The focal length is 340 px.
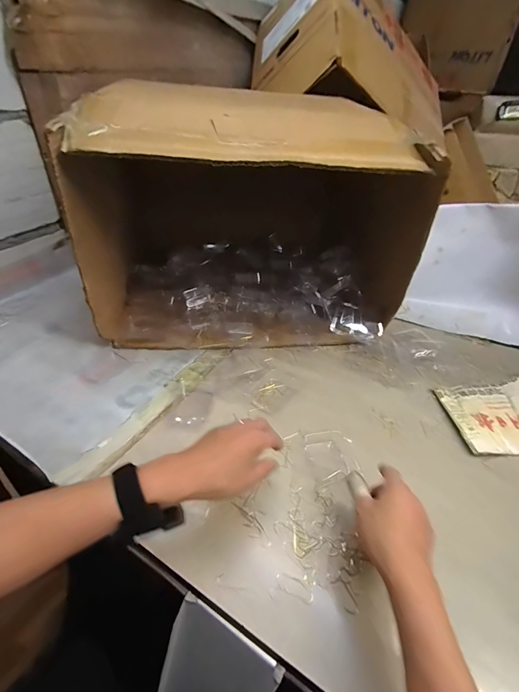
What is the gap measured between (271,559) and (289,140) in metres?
0.578

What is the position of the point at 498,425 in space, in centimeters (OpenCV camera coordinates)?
(39.1, 13.1, 55.5)

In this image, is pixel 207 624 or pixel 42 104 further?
pixel 42 104

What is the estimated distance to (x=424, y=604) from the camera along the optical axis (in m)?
0.292

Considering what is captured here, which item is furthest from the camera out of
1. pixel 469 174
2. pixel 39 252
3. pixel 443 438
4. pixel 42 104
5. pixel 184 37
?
pixel 469 174

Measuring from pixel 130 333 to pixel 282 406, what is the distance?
33.1cm

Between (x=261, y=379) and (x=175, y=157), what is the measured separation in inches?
14.34

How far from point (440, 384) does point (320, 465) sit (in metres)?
0.302

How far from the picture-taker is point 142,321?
2.276 ft

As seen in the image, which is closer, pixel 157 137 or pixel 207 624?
pixel 207 624

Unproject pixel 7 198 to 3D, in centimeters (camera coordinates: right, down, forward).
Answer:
(-51.2, -30.1, 68.9)

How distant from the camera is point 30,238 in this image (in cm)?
75.4

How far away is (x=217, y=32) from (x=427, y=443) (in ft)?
3.759

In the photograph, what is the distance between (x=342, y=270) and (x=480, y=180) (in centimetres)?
103.8

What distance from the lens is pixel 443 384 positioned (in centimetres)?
62.8

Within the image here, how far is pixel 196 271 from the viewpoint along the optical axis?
2.506ft

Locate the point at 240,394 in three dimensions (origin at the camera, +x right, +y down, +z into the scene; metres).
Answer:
(-0.032, 0.082, 0.573)

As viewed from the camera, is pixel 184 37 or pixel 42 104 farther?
pixel 184 37

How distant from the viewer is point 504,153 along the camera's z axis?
1772 mm

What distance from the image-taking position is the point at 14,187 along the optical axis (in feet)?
2.259

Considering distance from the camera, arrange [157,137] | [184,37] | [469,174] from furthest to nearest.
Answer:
[469,174], [184,37], [157,137]

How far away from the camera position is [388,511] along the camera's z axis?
0.350 metres

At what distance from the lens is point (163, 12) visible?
0.793 meters
